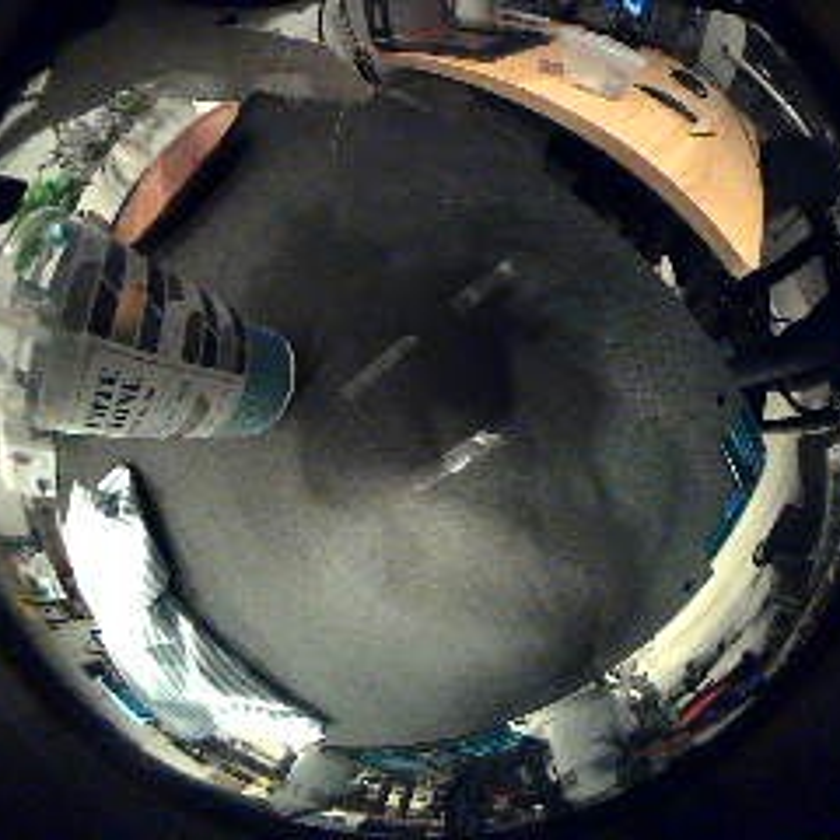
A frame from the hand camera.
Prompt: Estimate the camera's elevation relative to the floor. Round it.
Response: 14 cm

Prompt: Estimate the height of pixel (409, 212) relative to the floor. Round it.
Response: 0 cm

